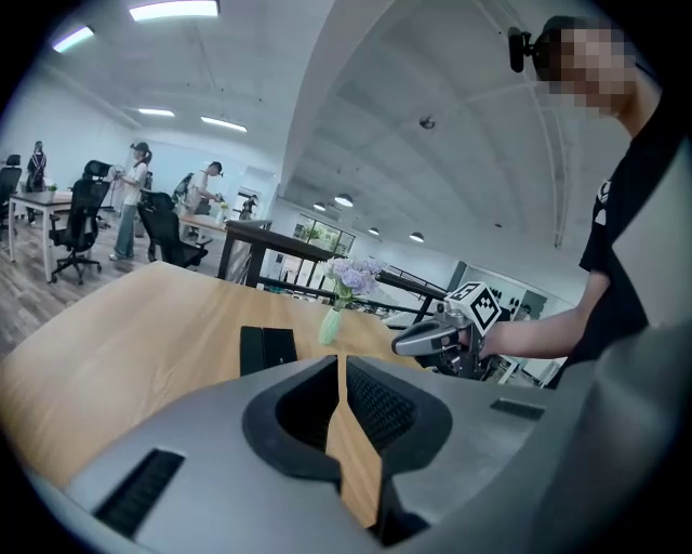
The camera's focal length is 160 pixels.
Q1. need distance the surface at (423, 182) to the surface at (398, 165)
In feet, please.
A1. 2.7

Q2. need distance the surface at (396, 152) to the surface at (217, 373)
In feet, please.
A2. 14.3

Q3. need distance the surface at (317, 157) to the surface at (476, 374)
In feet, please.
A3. 17.2

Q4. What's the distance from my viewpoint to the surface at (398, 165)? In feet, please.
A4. 11.2

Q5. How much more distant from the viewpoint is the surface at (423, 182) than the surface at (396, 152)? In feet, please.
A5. 2.0

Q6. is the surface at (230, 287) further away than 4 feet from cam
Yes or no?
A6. no

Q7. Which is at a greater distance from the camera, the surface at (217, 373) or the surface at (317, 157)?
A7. surface at (317, 157)

